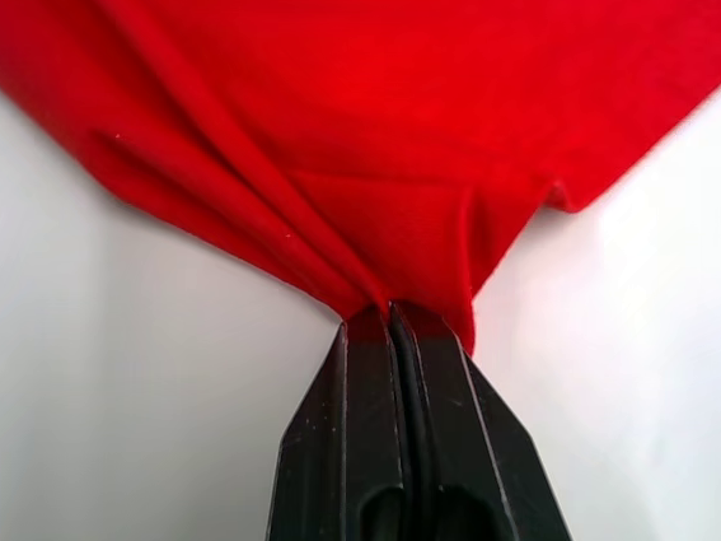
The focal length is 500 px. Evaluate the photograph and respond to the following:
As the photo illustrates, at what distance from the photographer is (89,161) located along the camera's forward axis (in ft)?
0.33

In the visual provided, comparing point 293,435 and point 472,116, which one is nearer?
point 293,435

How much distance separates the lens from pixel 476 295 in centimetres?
10.4

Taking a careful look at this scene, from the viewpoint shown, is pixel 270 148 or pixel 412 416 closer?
pixel 412 416

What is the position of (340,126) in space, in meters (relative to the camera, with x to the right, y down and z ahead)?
(-0.004, -0.029, 0.100)

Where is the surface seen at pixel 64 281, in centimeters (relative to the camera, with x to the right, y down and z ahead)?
(-6.1, 0.2, 10.1)

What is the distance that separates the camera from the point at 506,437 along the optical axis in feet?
0.20

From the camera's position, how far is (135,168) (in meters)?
0.10

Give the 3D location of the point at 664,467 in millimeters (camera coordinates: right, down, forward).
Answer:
(57, 37, 92)

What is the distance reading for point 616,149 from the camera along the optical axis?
10.7 centimetres

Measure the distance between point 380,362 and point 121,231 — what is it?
65 mm

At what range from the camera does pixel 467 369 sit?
7.1cm

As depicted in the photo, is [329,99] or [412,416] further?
[329,99]

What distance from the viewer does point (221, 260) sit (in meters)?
0.10

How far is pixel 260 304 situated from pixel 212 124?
0.04 m

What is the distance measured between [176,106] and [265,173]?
0.03 meters

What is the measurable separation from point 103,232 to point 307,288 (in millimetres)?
44

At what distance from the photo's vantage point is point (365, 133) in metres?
0.10

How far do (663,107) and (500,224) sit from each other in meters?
0.05

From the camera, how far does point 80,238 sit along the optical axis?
0.338 ft
